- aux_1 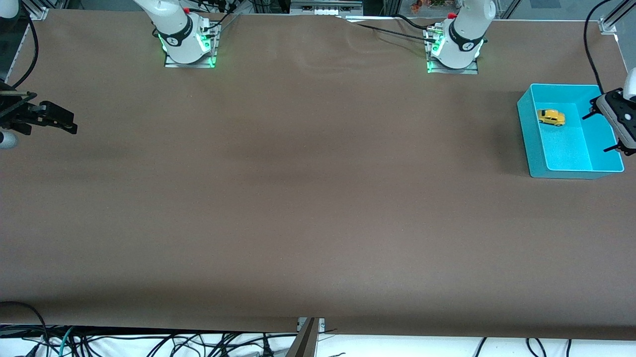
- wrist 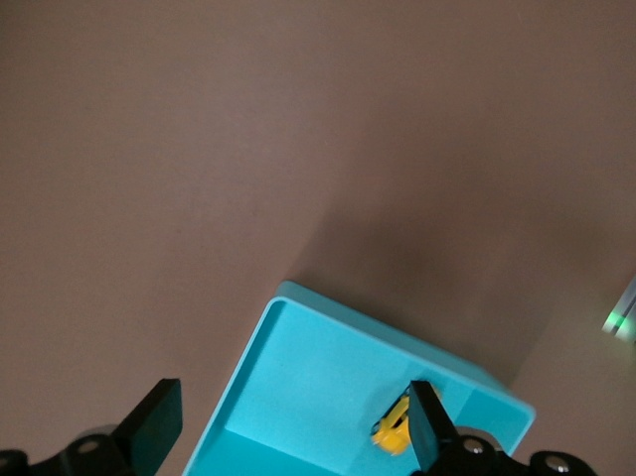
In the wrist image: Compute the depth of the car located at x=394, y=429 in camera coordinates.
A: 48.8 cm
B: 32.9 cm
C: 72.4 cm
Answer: A: 48.8 cm
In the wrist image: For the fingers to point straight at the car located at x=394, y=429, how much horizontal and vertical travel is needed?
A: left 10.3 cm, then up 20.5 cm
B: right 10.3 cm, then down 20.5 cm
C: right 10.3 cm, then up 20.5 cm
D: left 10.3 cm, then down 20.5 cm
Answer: B: right 10.3 cm, then down 20.5 cm
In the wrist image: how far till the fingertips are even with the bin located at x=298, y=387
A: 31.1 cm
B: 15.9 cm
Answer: A: 31.1 cm
